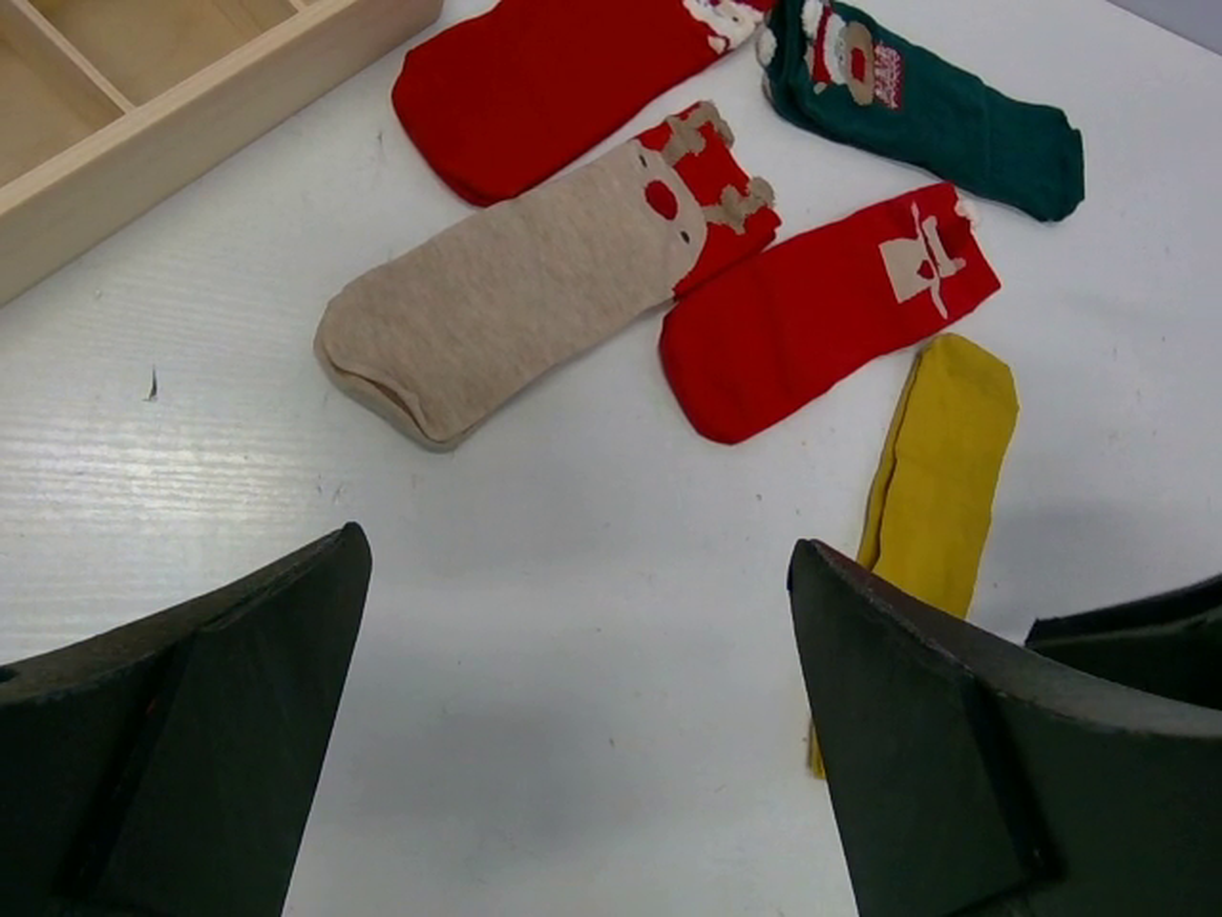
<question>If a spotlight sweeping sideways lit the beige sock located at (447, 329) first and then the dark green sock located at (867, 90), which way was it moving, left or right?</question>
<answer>right</answer>
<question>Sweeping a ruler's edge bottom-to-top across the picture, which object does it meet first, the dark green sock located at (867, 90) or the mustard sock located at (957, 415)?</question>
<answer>the mustard sock</answer>
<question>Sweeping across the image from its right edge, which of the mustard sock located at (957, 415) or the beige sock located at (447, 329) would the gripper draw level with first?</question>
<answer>the mustard sock</answer>
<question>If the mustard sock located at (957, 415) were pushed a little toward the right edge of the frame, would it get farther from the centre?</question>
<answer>yes</answer>
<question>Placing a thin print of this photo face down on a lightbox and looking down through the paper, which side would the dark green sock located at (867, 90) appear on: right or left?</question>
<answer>left</answer>
